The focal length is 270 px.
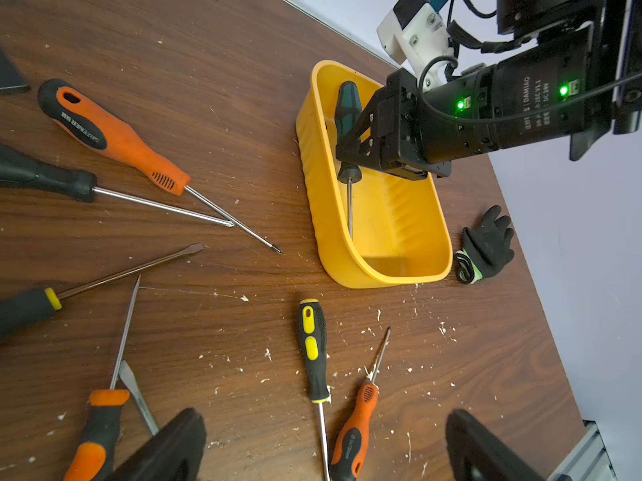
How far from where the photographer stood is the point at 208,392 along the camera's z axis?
19.7cm

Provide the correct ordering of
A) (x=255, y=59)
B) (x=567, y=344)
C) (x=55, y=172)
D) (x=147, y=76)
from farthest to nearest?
(x=567, y=344), (x=255, y=59), (x=147, y=76), (x=55, y=172)

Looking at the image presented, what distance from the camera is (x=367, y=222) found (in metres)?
0.356

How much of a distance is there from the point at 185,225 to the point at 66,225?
0.076 metres

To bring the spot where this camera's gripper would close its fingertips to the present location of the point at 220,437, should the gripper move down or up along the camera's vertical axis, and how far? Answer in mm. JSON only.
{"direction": "down", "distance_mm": 79}

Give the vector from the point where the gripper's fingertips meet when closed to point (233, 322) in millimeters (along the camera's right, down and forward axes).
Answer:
(-74, 9, 133)

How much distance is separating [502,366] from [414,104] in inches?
16.04

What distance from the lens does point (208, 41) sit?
323 mm

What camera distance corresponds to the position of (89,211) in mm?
200

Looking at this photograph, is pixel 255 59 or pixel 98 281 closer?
pixel 98 281

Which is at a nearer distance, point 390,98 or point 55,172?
point 55,172

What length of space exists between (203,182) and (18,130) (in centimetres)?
12.1

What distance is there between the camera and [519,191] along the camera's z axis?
677 millimetres

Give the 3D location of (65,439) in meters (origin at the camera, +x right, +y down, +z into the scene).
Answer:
(-0.151, 0.109, 0.151)

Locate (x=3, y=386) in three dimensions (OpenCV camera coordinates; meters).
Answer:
(-0.179, 0.077, 0.147)

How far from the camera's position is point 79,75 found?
232 millimetres

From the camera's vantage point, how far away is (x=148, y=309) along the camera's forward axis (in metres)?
0.196

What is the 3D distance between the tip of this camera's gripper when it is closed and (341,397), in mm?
184

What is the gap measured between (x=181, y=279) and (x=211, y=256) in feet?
0.100

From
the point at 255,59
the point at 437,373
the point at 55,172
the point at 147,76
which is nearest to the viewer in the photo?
the point at 55,172

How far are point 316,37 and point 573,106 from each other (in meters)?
0.400

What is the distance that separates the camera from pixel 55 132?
20.7 cm

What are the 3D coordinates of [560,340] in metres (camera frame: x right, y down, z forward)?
(0.528, 0.206, 0.581)

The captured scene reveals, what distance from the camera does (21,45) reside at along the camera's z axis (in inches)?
8.58

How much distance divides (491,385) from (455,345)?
0.088m

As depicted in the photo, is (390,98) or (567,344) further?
(567,344)

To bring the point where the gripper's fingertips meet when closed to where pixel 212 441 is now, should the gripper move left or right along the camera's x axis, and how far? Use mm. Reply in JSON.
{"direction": "left", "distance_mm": 79}
